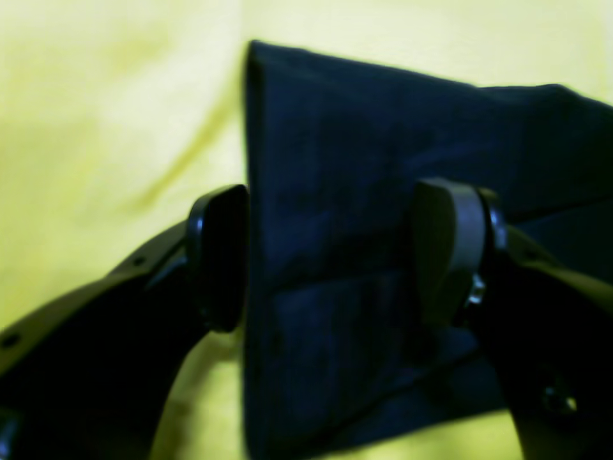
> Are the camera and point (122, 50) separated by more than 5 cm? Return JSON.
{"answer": true}
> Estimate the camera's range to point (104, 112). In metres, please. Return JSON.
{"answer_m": 0.120}
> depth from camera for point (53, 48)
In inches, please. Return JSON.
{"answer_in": 4.6}
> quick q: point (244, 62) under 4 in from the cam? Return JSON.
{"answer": false}
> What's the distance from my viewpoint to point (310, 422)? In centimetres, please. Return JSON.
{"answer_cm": 11.3}
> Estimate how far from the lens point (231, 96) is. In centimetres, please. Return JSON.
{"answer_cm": 13.3}
